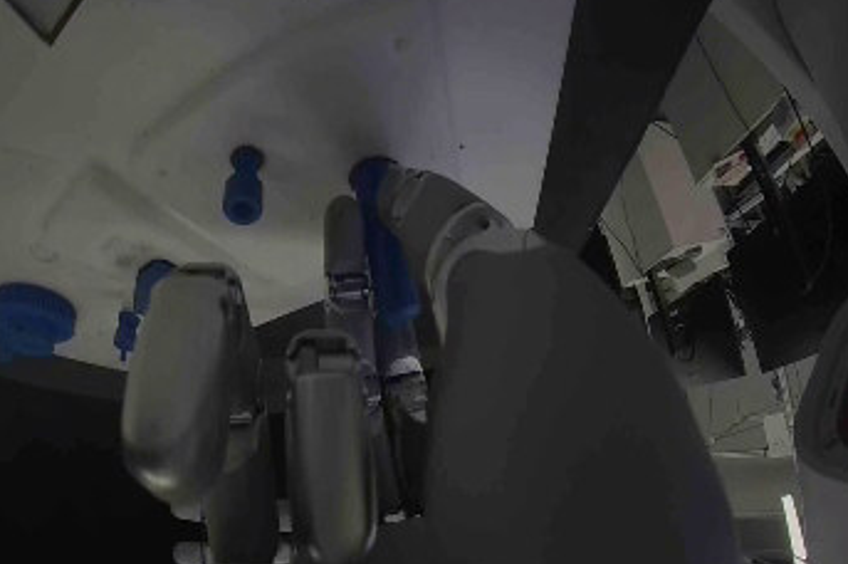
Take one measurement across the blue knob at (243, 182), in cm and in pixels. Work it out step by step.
Real size ≈ 2.2 cm
Edges: (241, 224), (245, 147)
Size in the image = √((245 − 241)² + (224 − 147)²) = 77 px
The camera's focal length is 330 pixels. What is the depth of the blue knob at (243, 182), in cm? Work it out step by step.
Depth = focal length × real size ÷ size in the image = 330 × 2.2 ÷ 77 = 9.4 cm
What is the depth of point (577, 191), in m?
0.21
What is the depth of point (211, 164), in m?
0.09
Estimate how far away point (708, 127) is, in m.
0.74
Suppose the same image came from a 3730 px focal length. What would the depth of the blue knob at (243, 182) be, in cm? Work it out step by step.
Depth = focal length × real size ÷ size in the image = 3730 × 2.2 ÷ 77 = 106.6 cm
